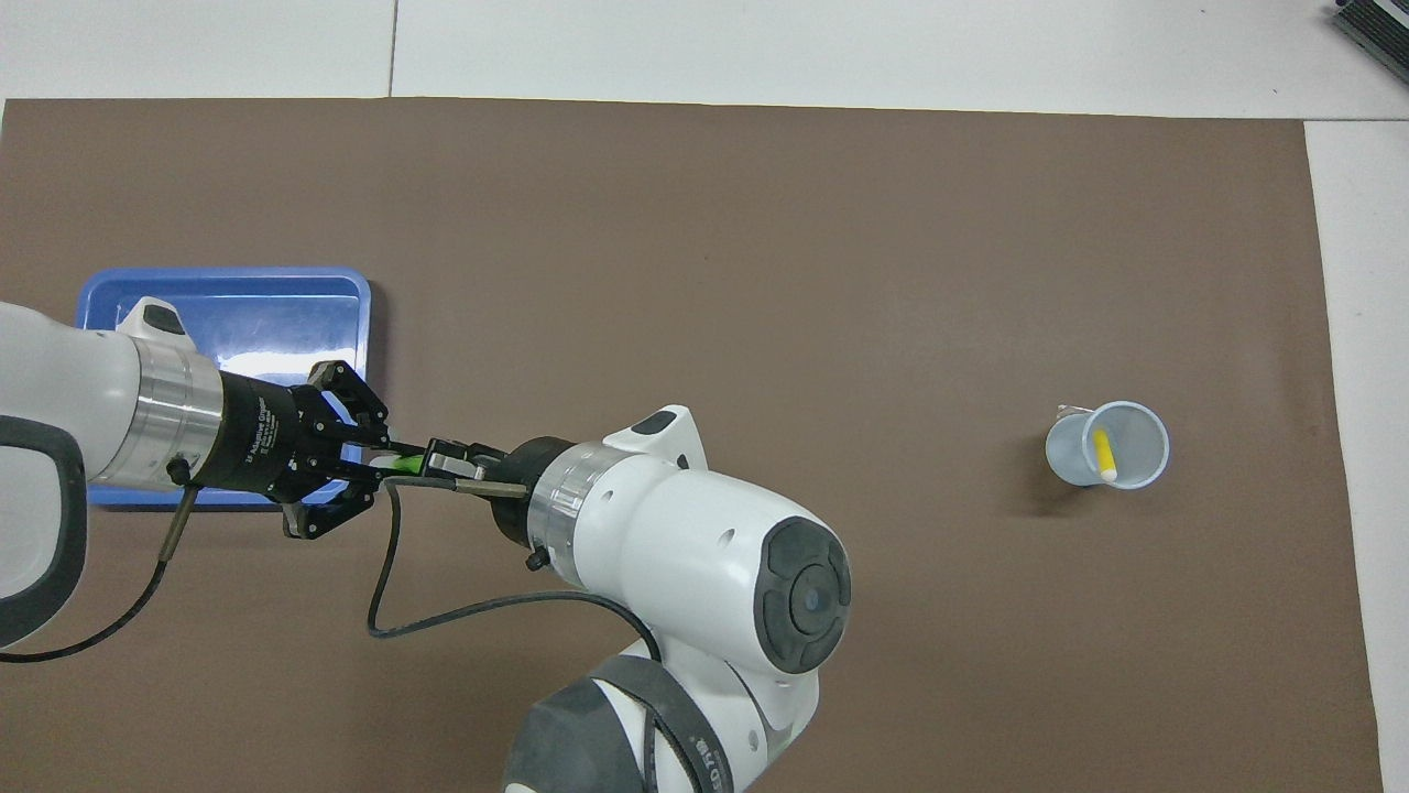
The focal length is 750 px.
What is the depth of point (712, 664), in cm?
39.2
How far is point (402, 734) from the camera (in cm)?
81.9
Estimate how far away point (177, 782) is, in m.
0.809
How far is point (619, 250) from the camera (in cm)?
91.1
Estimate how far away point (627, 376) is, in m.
0.887
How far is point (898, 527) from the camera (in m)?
0.860
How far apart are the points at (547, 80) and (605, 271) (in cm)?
25.7
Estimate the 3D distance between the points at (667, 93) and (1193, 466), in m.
0.770
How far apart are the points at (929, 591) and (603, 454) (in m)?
0.551
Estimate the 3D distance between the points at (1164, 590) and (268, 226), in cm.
112.6
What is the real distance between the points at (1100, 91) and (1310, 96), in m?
0.264
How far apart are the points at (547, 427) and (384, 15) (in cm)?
56.0
